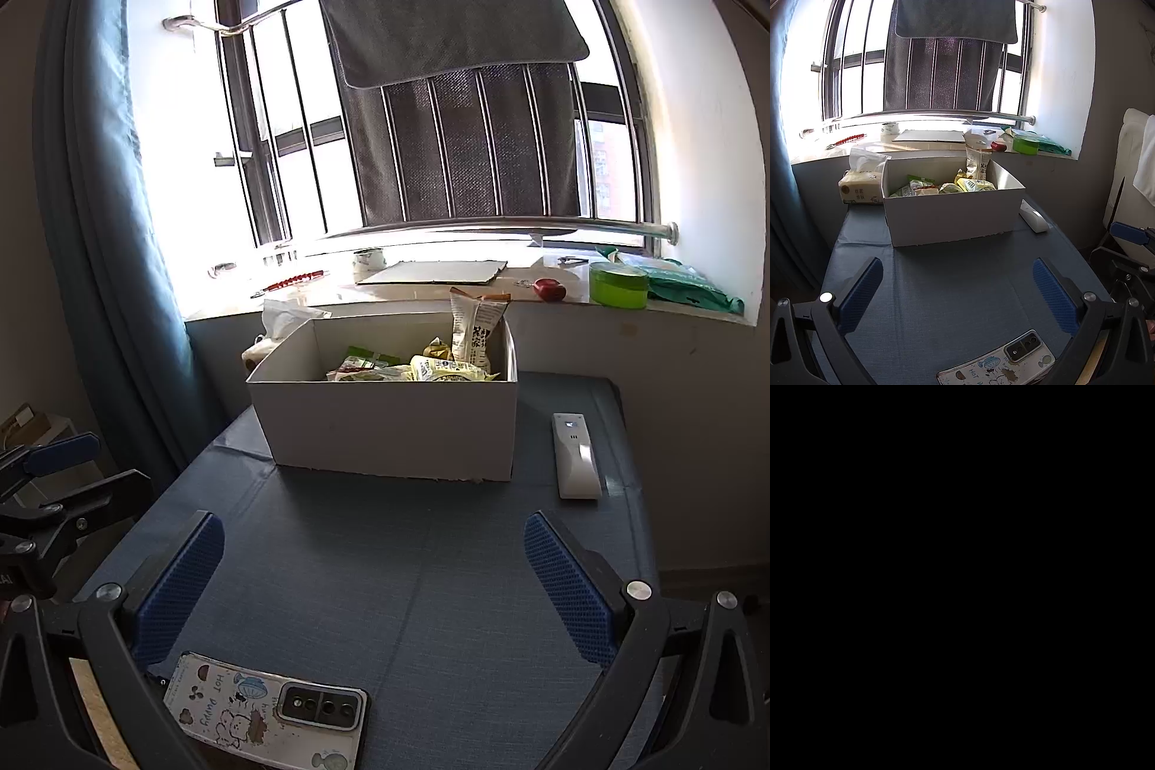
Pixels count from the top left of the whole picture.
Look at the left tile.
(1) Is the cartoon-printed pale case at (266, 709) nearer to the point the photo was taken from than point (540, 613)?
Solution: yes
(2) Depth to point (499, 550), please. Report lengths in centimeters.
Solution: 29.0 centimeters
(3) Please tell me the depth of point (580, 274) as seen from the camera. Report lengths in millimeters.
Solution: 638 millimeters
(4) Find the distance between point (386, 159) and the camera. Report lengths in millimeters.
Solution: 866 millimeters
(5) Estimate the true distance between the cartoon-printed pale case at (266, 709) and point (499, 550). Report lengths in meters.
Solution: 0.236 meters
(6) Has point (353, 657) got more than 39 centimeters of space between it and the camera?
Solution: no
